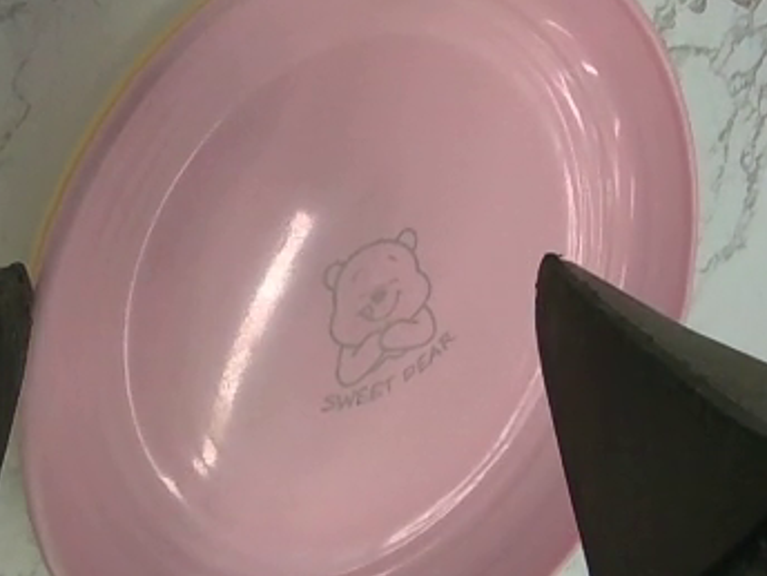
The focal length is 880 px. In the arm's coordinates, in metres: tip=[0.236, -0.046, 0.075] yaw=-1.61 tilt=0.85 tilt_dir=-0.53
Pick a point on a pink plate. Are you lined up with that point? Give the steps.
Pink plate: at (293, 476)
Going straight down, the gripper lands at: (162, 226)
Error right in the picture: about 0.038 m
Error up in the picture: about -0.075 m
Picture right, in the arm's axes = (cos(yaw), sin(yaw)) = (cos(-1.61), sin(-1.61)) = (-0.039, -0.999)
Picture up, in the arm's axes = (-sin(yaw), cos(yaw)) = (0.999, -0.039)
Move = error right * picture right + error up * picture up = 0.038 * (-0.039, -0.999) + (-0.075) * (0.999, -0.039) = (-0.076, -0.035) m
New position = tip + move = (0.236, -0.046) + (-0.076, -0.035) = (0.160, -0.081) m
Length of the move = sqrt((-0.076)^2 + (-0.035)^2) = 0.084 m
Lined up (within 0.02 m)? 0.084 >= 0.02, so no
